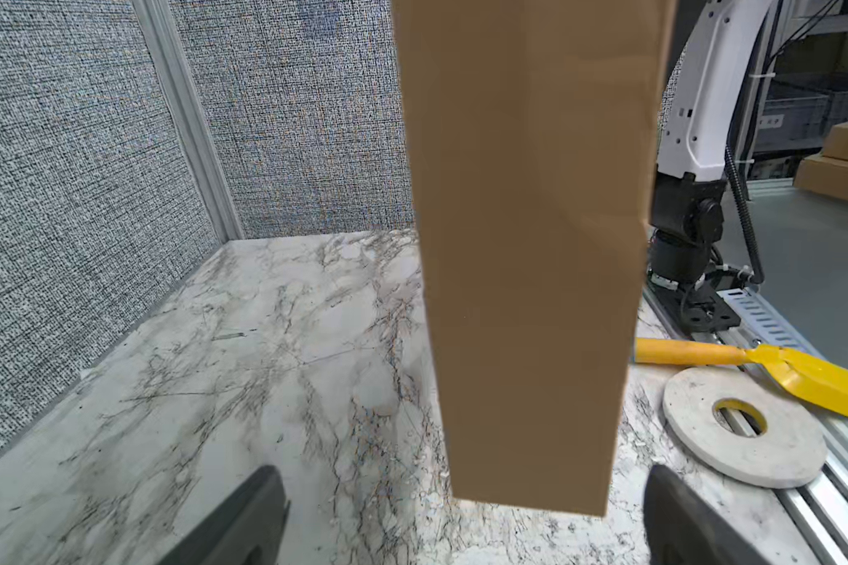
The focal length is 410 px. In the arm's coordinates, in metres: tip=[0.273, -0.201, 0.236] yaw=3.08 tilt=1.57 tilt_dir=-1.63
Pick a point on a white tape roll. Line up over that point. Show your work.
White tape roll: pixel (746, 430)
Going straight down, the gripper lands: below the image
Gap right in the image ≈ 0.240 m
Gap up in the image ≈ 0.200 m
Image right, in the arm's axes = (cos(yaw), sin(yaw)) = (cos(3.08), sin(3.08)) = (-0.998, 0.062)
Image up, in the arm's axes = (-sin(yaw), cos(yaw)) = (-0.062, -0.998)
Move = gap right · image right + gap up · image up = 0.240 · (-0.998, 0.062) + 0.200 · (-0.062, -0.998) = (-0.252, -0.185) m
Target = tip + move = (0.273, -0.201) + (-0.252, -0.185) = (0.021, -0.386) m
Distance to move = √((-0.252)² + (-0.185)²) = 0.313 m
Lined up already (within 0.02 m)? 0.313 ≥ 0.02, so no
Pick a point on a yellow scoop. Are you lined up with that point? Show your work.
Yellow scoop: pixel (808, 379)
Going straight down, the gripper lands: below the image
Gap right in the image ≈ 0.308 m
Gap up in the image ≈ 0.226 m
Image right, in the arm's axes = (cos(yaw), sin(yaw)) = (cos(3.08), sin(3.08)) = (-0.998, 0.062)
Image up, in the arm's axes = (-sin(yaw), cos(yaw)) = (-0.062, -0.998)
Move = gap right · image right + gap up · image up = 0.308 · (-0.998, 0.062) + 0.226 · (-0.062, -0.998) = (-0.321, -0.206) m
Target = tip + move = (0.273, -0.201) + (-0.321, -0.206) = (-0.048, -0.407) m
Distance to move = √((-0.321)² + (-0.206)²) = 0.381 m
Lined up (within 0.02 m)? 0.381 ≥ 0.02, so no
